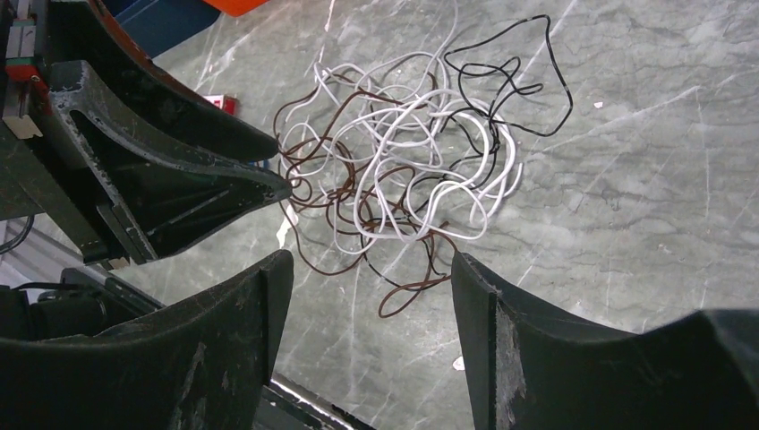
Input: Depth reading at the dark blue bin @ (x=159, y=22)? Measure in meters.
Output: 0.371m.
Input: What's the horizontal offset of the dark blue bin @ (x=159, y=22) from the tool tip in this view? Measure in meters.
Output: Left by 0.215m.
